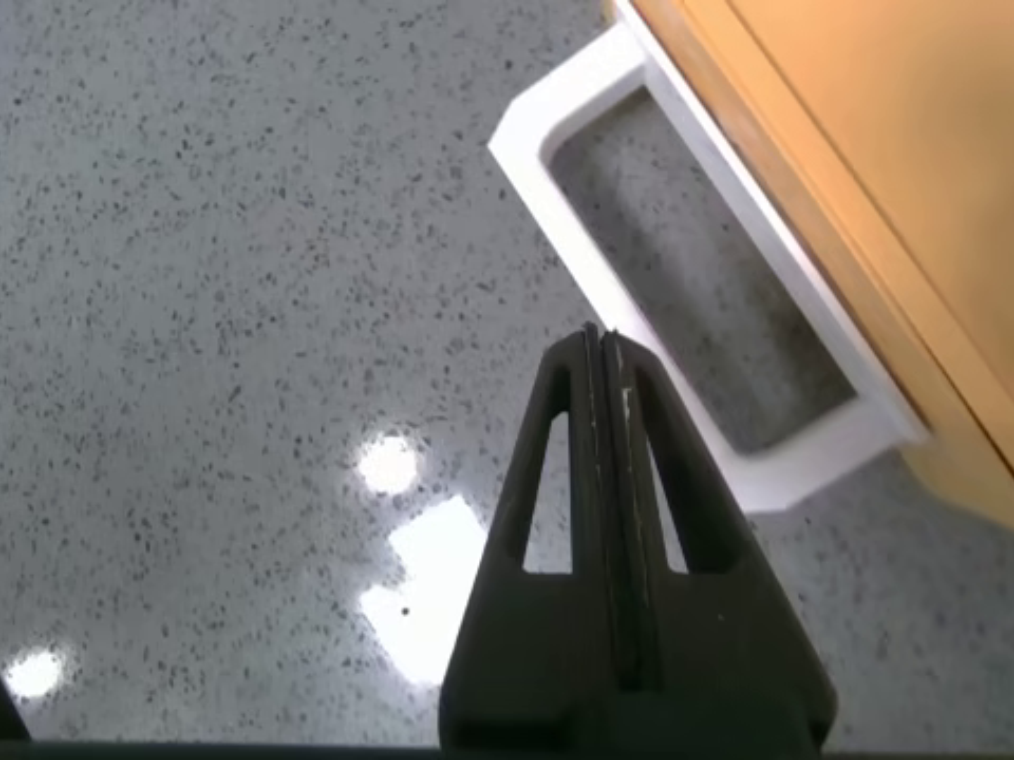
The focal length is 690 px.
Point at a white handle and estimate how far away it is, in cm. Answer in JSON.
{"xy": [772, 476], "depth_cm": 19.5}
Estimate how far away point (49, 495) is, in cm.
28.1
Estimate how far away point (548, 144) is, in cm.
20.9
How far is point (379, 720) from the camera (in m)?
0.258
